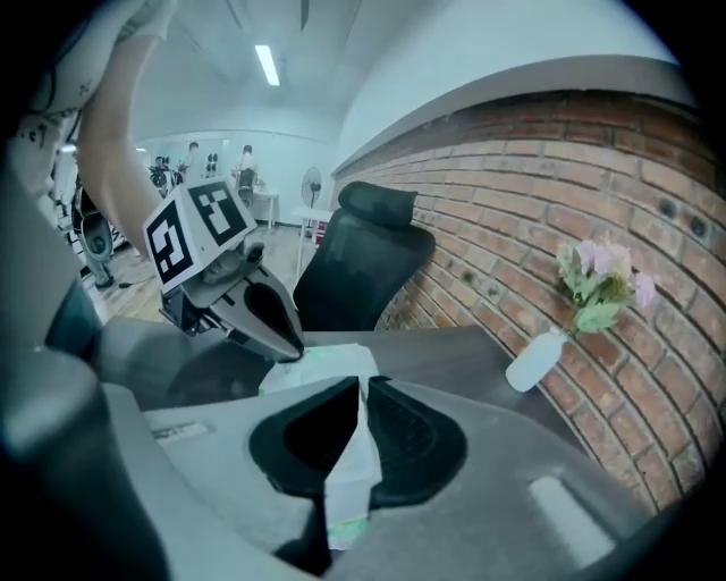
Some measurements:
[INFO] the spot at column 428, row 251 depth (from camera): 0.62 m
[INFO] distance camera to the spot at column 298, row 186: 3.29 m
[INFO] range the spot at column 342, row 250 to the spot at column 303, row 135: 3.91 m
